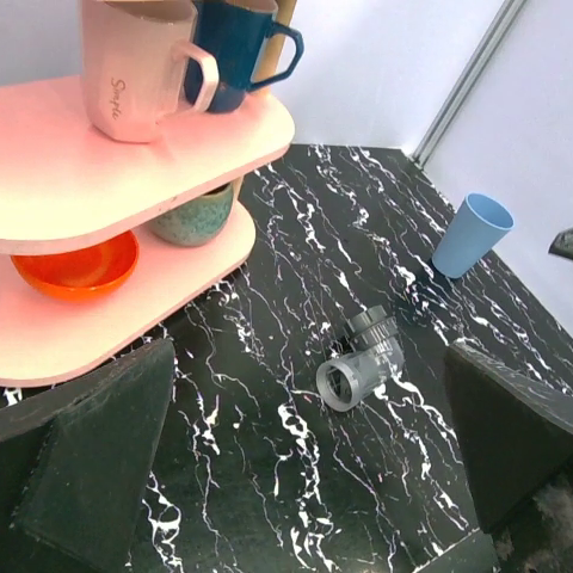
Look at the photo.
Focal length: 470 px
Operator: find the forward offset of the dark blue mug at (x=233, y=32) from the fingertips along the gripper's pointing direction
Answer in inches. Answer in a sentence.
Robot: Projected onto the approach axis, the distance from the fingertips to the dark blue mug at (x=233, y=32) comes to 14.3 in.
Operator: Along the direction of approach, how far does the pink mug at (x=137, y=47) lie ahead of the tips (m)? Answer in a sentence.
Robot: The forward offset of the pink mug at (x=137, y=47) from the gripper's fingertips along the gripper's pointing direction is 0.263 m.
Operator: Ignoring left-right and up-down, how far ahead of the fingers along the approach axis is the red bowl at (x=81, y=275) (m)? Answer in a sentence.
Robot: The axial distance from the jaws to the red bowl at (x=81, y=275) is 0.224 m.
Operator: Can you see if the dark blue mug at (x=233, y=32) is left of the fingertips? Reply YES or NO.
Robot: YES
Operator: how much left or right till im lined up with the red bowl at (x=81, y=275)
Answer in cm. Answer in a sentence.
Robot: The arm's lateral step to align the jaws with the red bowl at (x=81, y=275) is 22.8 cm to the left.
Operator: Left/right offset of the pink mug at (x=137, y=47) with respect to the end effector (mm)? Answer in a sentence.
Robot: For the fingers to line up with the pink mug at (x=137, y=47), the hand should shift 125 mm to the left.
